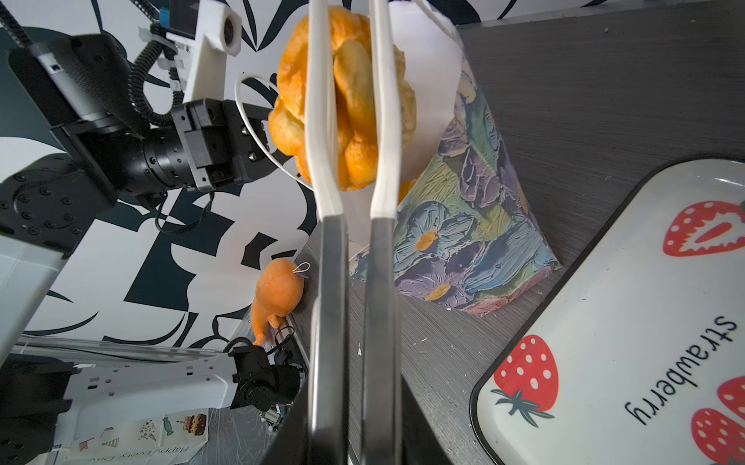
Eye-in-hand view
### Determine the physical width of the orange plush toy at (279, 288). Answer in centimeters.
8.6 cm.

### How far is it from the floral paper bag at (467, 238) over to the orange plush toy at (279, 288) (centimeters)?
45.4 cm.

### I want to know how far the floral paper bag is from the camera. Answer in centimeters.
20.7 cm.

